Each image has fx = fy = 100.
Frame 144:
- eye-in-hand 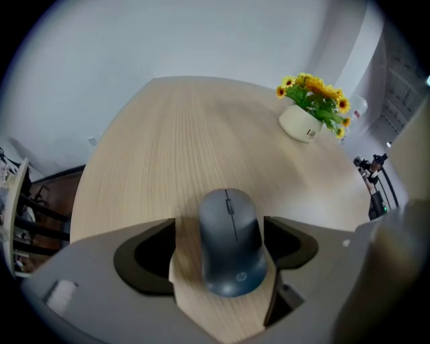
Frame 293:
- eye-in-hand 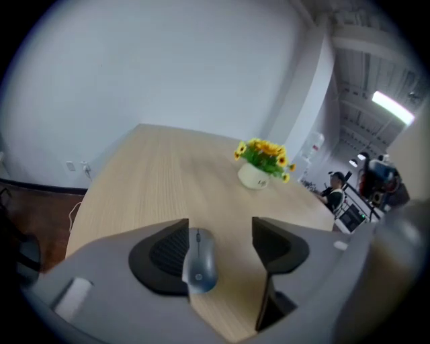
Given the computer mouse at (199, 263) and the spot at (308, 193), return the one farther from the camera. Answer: The spot at (308, 193)
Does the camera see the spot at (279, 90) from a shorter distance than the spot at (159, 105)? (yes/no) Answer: No
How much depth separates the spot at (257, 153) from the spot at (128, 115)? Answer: About 18.5 centimetres
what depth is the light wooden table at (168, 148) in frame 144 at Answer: About 15.3 centimetres
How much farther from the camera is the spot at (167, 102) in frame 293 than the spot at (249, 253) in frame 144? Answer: 50.0 centimetres
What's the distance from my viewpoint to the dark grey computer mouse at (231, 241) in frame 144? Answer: About 8.5 centimetres
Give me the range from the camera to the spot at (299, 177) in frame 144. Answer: About 16.2 centimetres
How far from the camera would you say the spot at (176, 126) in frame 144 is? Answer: About 18.7 centimetres
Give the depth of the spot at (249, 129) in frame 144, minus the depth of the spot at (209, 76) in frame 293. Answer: -35.1 centimetres
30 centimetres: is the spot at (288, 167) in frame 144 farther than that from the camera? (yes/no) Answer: No
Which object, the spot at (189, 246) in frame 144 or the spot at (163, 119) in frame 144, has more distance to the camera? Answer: The spot at (163, 119) in frame 144
